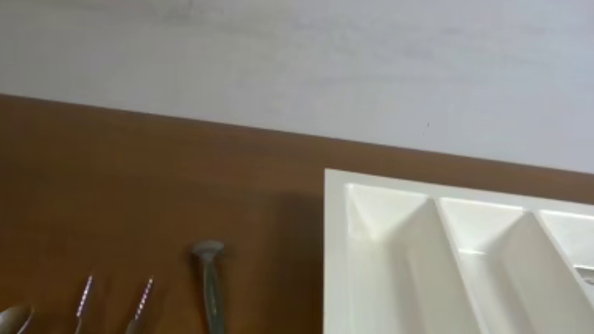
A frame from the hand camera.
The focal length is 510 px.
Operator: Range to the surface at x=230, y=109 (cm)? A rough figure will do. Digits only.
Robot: 62
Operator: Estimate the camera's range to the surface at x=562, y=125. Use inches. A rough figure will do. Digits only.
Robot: 24
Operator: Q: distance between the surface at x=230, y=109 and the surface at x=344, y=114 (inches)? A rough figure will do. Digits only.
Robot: 5
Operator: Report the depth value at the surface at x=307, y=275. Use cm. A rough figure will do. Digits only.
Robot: 38
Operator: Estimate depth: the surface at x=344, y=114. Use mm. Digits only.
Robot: 614
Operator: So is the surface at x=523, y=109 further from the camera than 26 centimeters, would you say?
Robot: Yes
